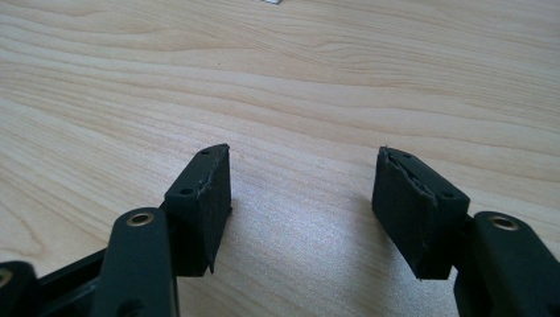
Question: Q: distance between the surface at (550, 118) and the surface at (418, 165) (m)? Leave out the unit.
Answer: 0.111

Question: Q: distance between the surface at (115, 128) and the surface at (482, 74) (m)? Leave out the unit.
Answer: 0.193

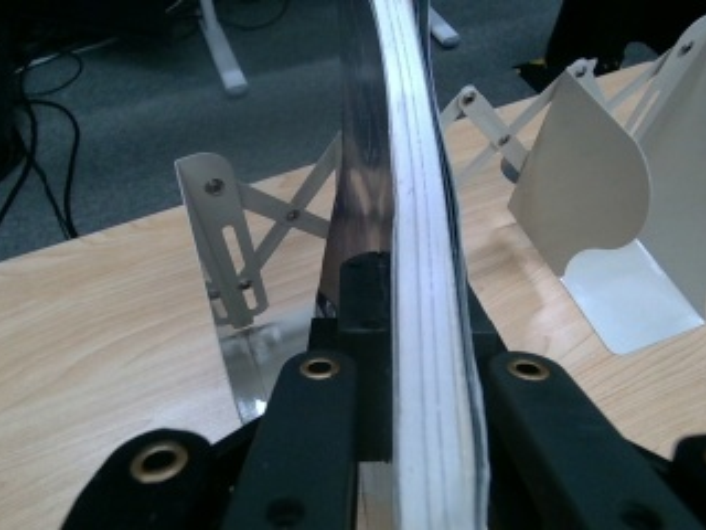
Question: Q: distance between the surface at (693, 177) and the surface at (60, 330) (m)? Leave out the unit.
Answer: 0.474

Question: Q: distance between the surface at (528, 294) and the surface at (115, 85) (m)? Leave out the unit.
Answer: 1.559

